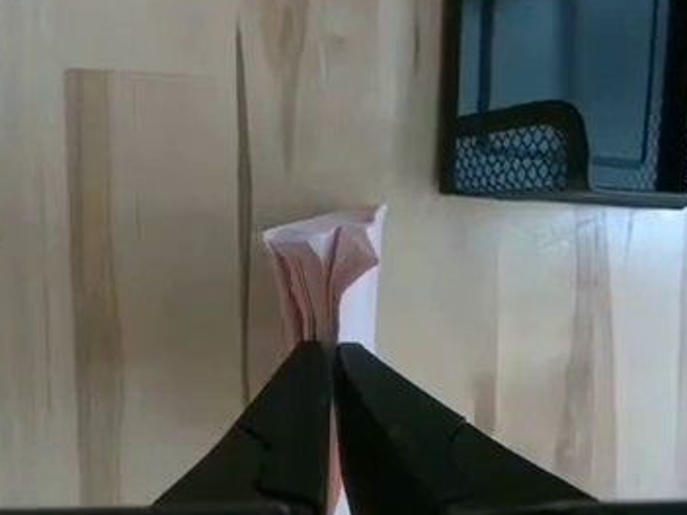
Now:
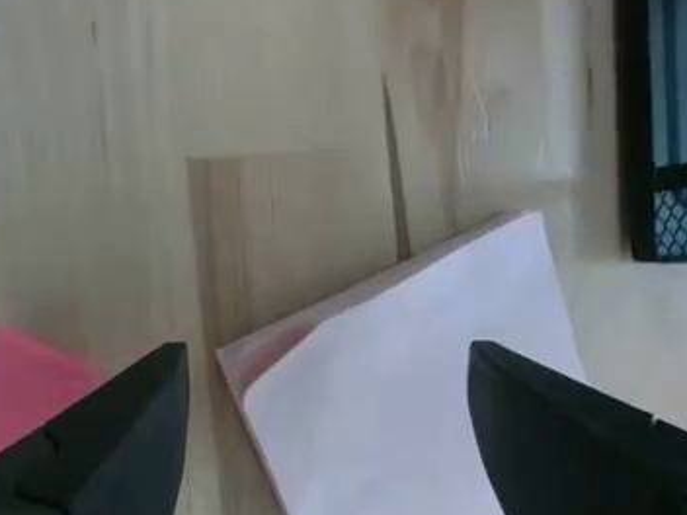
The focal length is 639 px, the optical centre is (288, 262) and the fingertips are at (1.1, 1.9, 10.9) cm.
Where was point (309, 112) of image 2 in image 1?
[171, 42]
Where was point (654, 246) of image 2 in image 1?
[453, 180]
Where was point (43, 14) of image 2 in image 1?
out of view
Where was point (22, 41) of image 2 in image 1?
out of view
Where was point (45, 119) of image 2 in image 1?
out of view
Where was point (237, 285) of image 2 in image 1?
[100, 178]
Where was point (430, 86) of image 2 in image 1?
[277, 31]
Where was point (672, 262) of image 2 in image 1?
[465, 195]
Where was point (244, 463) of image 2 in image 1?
[97, 324]
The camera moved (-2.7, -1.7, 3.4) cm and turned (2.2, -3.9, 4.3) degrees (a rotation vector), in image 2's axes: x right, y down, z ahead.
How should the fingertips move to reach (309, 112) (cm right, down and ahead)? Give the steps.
In image 1: (171, 42)
Lens distortion: small
Without the rotation = (171, 42) rotated by (-2.2, 3.9, -4.3) degrees = (202, 79)
Shift in x = 202 - 309 = -107 px
Pixels from centre = 202 - 288 = -86 px
Depth = (focal length * move right - pixels from centre * move ahead) / shift = (639 * (-2.7) - (-86) * 3.4) / (-107) = (-1725.3 - (-292.4)) / (-107) = -1432.9 / (-107) = 13.4 cm
Right of the camera = (x - centre x) * depth / focal length = (309 - 288) * 13.4 / 639 = 0.4 cm
Down from the camera = (y - centre y) * depth / focal length = (112 - 262) * 13.4 / 639 = -3.1 cm
Offset = (right, down, depth) - fingertips = (0.4, -3.1, 13.4) - (1.1, 1.9, 10.9) = (-0.7, -5.0, 2.5) cm
Between the fingers? no
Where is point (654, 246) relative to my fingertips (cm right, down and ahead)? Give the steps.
In image 1: (453, 180)
Lens distortion: small
Without the rotation = (453, 180) rotated by (-2.2, 3.9, -4.3) degrees = (494, 189)
Shift in x = 494 - 654 = -160 px
Pixels from centre = 494 - 288 = 206 px
Depth = (focal length * move right - pixels from centre * move ahead) / shift = (639 * (-2.7) - 206 * 3.4) / (-160) = (-1725.3 - 700.4) / (-160) = -2425.7 / (-160) = 15.2 cm
Right of the camera = (x - centre x) * depth / focal length = (654 - 288) * 15.2 / 639 = 8.7 cm
Down from the camera = (y - centre y) * depth / focal length = (246 - 262) * 15.2 / 639 = -0.4 cm
Offset = (right, down, depth) - fingertips = (8.7, -0.4, 15.2) - (1.1, 1.9, 10.9) = (7.6, -2.3, 4.3) cm
Between the fingers? no
